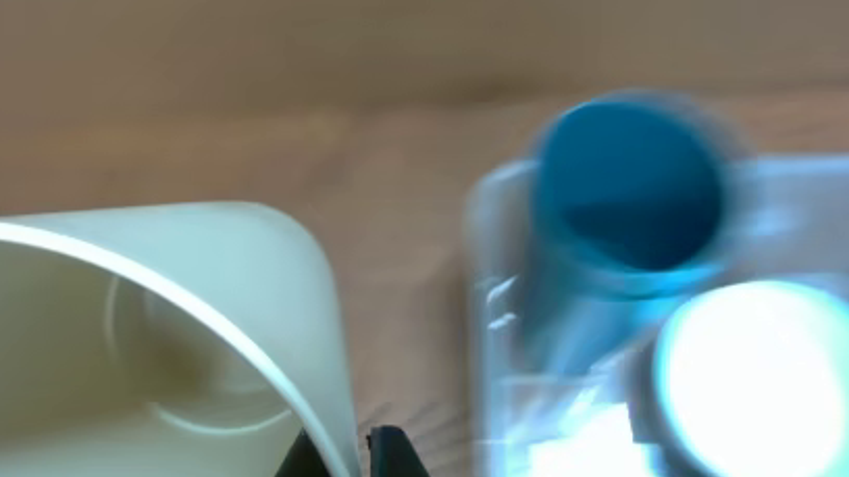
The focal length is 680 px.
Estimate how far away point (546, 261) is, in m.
0.306
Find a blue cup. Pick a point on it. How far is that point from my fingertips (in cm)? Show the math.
Where the fingertips would meet: at (352, 451), depth ≈ 9.5 cm
Blue cup: at (633, 201), depth ≈ 34.5 cm
Forward = object depth - fingertip depth = 34.5 - 9.5 = 25.0 cm
Right of the fingertips ≈ 14.1 cm
Down from the fingertips ≈ -3.9 cm
Straight-line distance = sqrt(forward^2 + right^2 + down^2) = sqrt(25.0^2 + 14.1^2 + (-3.9)^2) = 29.0 cm
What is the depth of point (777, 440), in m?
0.376
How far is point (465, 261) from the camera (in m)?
0.519
